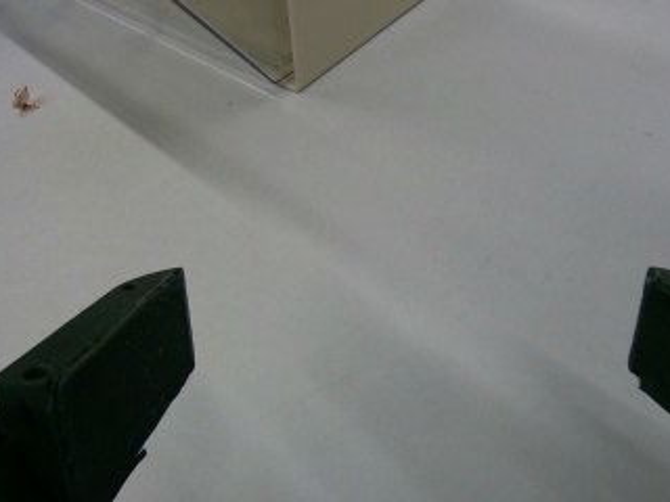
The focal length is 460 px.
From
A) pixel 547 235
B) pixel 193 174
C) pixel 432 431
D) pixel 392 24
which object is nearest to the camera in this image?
pixel 432 431

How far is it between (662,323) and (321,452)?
8.5 cm

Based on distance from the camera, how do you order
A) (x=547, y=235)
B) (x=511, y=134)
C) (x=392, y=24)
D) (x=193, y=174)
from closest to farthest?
(x=547, y=235), (x=511, y=134), (x=193, y=174), (x=392, y=24)

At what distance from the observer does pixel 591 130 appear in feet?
0.54

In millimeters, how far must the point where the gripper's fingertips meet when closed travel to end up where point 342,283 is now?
41

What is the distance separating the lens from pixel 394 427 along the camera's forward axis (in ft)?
0.39

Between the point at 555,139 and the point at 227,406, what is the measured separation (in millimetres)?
148

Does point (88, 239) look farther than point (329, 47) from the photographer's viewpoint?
No

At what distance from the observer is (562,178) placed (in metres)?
0.15

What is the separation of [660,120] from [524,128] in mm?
49

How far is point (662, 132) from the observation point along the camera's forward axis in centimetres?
15.7

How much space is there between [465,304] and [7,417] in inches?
4.34

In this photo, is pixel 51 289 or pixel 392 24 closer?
pixel 51 289

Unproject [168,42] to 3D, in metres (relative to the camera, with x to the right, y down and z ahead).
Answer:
(-0.099, -0.125, 0.280)

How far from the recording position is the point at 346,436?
0.396ft

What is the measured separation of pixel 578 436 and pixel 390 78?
168mm

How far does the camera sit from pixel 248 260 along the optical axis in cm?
16.4

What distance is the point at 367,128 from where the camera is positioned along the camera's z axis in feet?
0.63

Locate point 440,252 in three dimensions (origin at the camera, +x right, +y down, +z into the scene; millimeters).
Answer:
(35, 0, 148)

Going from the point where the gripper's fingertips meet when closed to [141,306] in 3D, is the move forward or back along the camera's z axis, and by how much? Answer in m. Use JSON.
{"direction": "back", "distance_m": 0.036}

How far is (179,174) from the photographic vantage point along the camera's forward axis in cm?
20.1

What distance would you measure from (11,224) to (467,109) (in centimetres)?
20.2

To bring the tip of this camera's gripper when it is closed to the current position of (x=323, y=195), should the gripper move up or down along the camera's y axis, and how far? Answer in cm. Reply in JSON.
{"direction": "up", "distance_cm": 2.8}

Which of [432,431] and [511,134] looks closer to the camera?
[432,431]

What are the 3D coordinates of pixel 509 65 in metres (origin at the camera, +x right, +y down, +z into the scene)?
(0.079, -0.083, 0.199)

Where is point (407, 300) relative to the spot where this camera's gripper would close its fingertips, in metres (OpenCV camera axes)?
(0.006, 0.009, 0.029)

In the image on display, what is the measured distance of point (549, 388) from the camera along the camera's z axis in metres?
0.12
